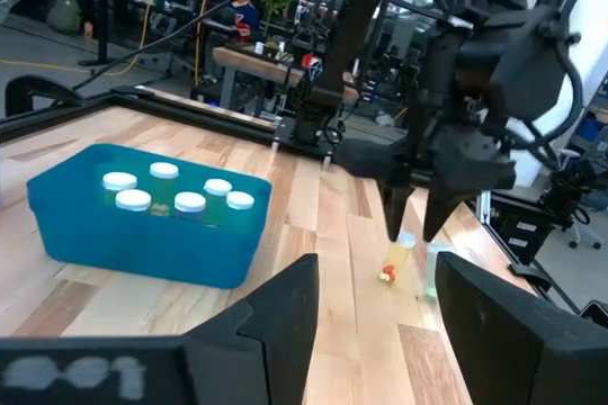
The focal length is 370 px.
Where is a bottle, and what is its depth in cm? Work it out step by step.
Position in the image: (189, 201)
Opposite edges: (175, 204), (203, 209)
Apparent size = sqrt((203 - 175)^2 + (209 - 204)^2) = 28 px
Actual size ≈ 2.5 cm
Distance from the camera = focal length * actual size / apparent size = 370 * 2.5 / 28 = 33.0 cm
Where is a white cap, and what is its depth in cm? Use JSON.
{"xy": [132, 198], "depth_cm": 31.4}
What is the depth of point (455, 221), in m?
0.68
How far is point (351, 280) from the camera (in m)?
0.41
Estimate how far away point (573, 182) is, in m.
0.82
